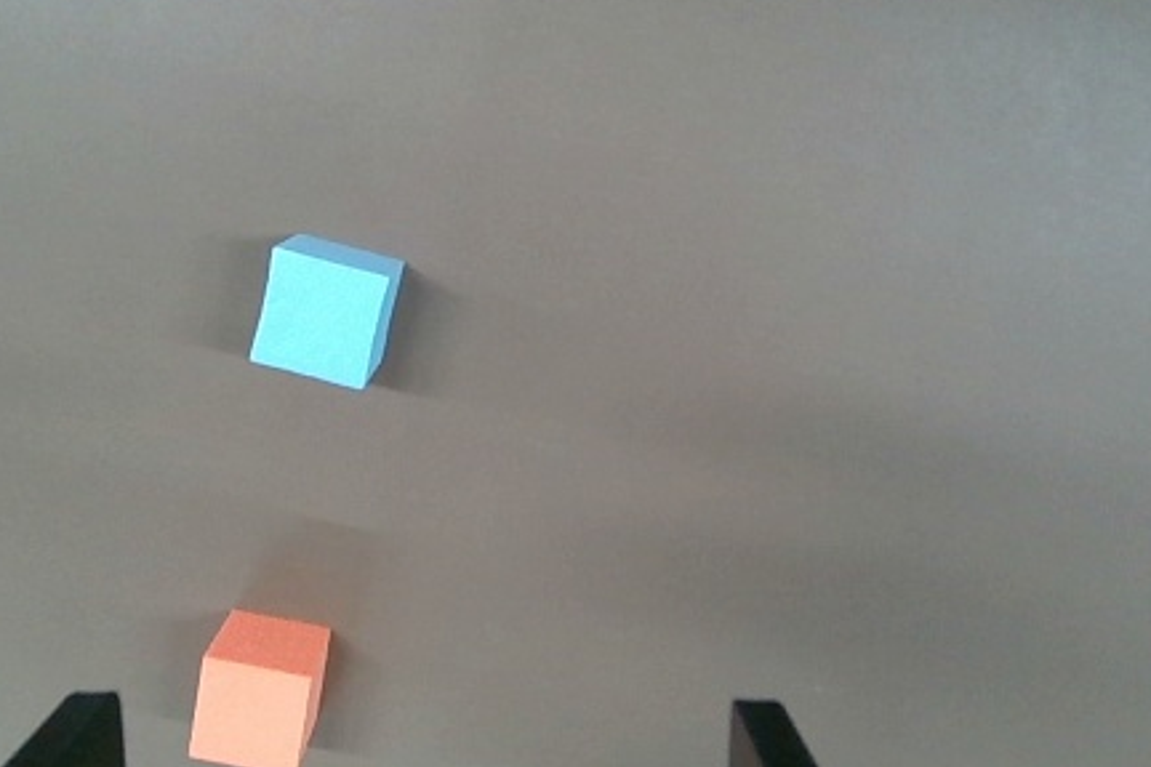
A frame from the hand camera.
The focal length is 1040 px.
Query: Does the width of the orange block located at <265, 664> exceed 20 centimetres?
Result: Nope.
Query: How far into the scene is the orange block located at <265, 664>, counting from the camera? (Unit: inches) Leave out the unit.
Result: 22.2
